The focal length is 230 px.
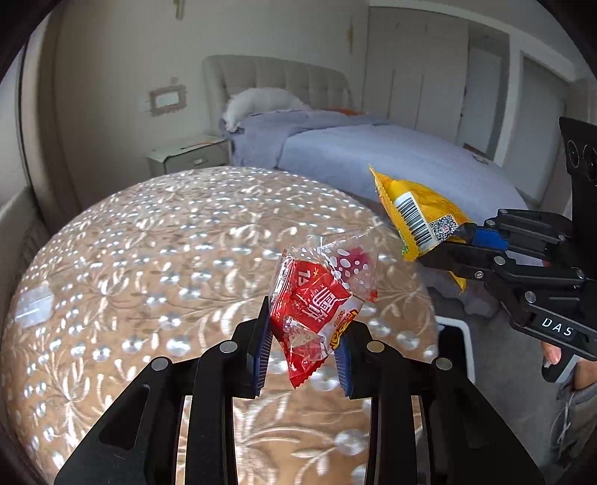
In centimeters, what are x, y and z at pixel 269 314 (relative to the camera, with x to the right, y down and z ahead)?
(-1.4, 2.9, 10.0)

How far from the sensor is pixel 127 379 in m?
0.149

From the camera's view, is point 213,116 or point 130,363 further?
point 213,116

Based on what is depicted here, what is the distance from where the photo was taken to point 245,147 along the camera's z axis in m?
1.253

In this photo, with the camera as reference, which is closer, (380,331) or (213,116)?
(380,331)

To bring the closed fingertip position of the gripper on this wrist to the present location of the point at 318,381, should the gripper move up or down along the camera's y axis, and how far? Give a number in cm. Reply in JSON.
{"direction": "down", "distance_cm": 8.0}

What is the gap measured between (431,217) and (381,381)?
0.072 metres

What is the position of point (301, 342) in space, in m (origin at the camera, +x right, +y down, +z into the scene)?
(0.001, 0.037, 0.088)

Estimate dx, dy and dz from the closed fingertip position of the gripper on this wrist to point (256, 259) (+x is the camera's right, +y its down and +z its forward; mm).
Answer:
(-56, -22, 166)

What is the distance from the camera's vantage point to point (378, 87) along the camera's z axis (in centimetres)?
263.8

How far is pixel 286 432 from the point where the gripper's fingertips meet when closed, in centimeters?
11.1

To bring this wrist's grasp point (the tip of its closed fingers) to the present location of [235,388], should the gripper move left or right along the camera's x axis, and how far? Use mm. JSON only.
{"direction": "left", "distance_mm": 22}

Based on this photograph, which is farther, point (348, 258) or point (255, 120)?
point (255, 120)

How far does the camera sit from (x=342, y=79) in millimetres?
2209

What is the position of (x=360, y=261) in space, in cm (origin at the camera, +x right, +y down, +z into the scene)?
(2.6, 0.5, 9.4)

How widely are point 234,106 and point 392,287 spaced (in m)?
1.495

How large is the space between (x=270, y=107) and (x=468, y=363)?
1783mm

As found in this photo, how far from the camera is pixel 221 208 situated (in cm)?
39.6

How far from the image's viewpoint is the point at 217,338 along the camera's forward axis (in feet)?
0.667

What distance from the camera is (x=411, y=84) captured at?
2.305 m

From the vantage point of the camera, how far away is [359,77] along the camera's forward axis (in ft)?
8.319

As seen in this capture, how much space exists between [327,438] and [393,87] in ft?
12.084

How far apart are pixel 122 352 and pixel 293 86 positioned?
2250 millimetres

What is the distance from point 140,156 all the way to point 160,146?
15.7cm

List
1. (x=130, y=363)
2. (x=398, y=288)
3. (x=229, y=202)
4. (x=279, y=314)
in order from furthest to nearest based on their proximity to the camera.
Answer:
(x=229, y=202) → (x=398, y=288) → (x=130, y=363) → (x=279, y=314)

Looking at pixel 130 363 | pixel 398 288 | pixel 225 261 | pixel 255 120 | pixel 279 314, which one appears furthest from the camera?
pixel 255 120

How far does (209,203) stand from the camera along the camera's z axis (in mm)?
413
